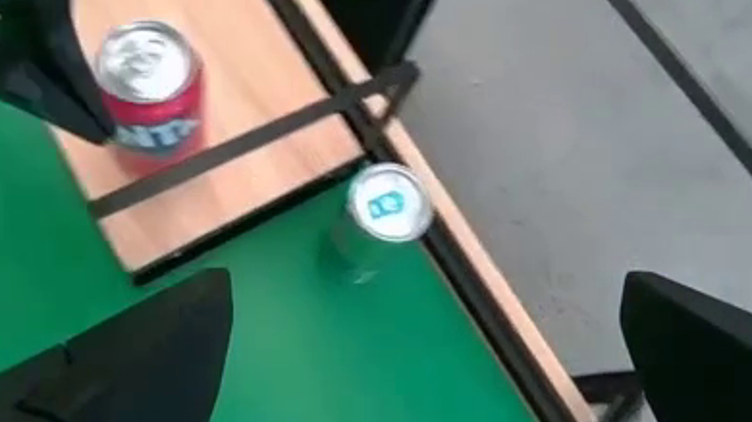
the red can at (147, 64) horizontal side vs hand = left
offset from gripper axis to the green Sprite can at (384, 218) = left: 0.3 cm, then down: 9.8 cm
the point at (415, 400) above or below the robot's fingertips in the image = below
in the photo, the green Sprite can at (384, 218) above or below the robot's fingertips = above
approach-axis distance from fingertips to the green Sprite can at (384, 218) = 26.5 cm
